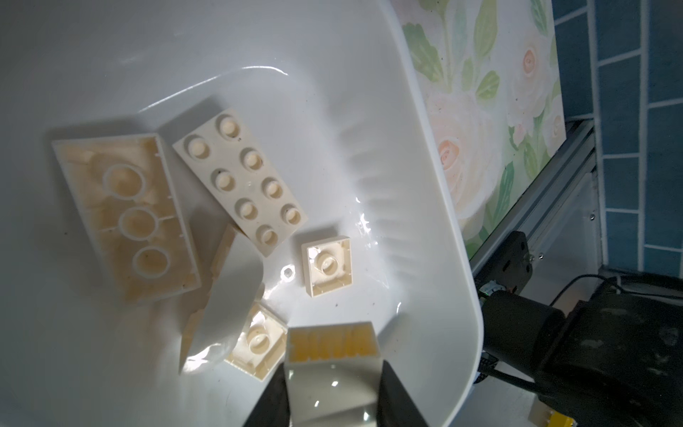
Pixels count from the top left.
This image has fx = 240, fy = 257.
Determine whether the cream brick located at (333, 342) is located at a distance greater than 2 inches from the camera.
Yes
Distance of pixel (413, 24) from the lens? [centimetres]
Estimated at 17.5 centimetres.
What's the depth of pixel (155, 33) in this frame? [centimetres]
Around 10.7 centimetres.
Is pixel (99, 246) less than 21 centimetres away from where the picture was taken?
Yes
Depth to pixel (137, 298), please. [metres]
It's roughly 0.100 metres from the lens.
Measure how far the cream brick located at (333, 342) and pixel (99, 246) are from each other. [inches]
It comes to 3.7 inches.
